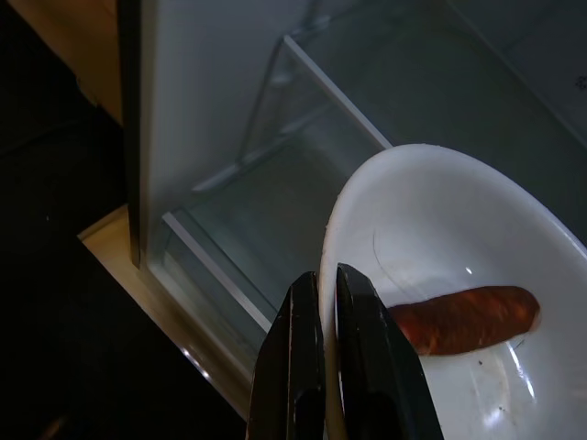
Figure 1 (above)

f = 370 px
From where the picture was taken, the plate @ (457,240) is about 17.0 centimetres away.
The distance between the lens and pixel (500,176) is 15.6 centimetres.
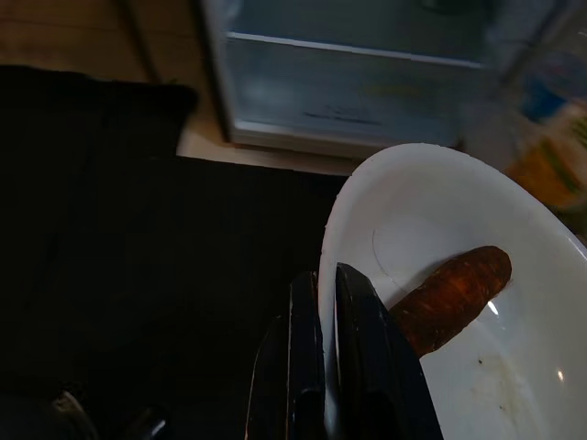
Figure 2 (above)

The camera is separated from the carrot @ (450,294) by 13.7 centimetres.
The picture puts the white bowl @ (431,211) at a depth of 15.8 centimetres.
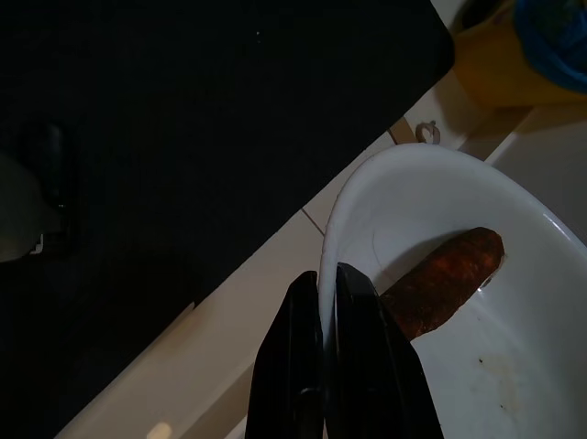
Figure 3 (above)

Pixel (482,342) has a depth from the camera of 15.8 centimetres.
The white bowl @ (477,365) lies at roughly 15.2 centimetres from the camera.
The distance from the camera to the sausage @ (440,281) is 13.4 centimetres.
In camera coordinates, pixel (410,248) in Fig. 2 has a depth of 16.0 centimetres.
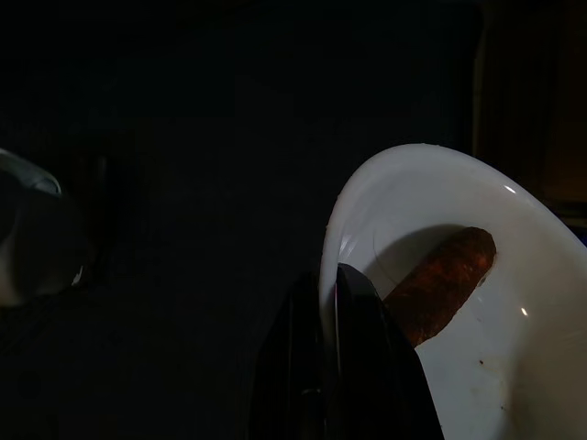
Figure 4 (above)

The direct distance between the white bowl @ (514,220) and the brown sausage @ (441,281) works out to 5.1 centimetres.
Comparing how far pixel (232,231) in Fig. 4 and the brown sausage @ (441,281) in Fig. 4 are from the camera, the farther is pixel (232,231) in Fig. 4.
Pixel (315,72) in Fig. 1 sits 29.7 centimetres from the camera.
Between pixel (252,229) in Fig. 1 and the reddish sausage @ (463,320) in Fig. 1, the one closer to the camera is the reddish sausage @ (463,320) in Fig. 1.
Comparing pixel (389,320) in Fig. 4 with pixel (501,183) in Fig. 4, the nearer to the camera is pixel (389,320) in Fig. 4.
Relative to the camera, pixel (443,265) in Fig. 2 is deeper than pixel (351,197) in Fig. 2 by 4.6 centimetres.
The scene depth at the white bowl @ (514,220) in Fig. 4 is 16.0 centimetres.
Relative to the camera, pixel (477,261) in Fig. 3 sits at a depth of 14.5 centimetres.
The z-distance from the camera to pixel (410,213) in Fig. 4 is 15.0 centimetres.
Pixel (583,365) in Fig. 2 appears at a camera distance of 14.8 centimetres.
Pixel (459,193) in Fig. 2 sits 15.4 centimetres from the camera.
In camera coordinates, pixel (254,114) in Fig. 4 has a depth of 59.9 centimetres.
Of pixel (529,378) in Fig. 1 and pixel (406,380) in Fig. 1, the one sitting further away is pixel (529,378) in Fig. 1.
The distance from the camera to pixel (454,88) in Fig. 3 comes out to 81.3 centimetres.
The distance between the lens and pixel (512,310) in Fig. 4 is 16.6 centimetres.
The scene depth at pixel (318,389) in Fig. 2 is 6.5 centimetres.
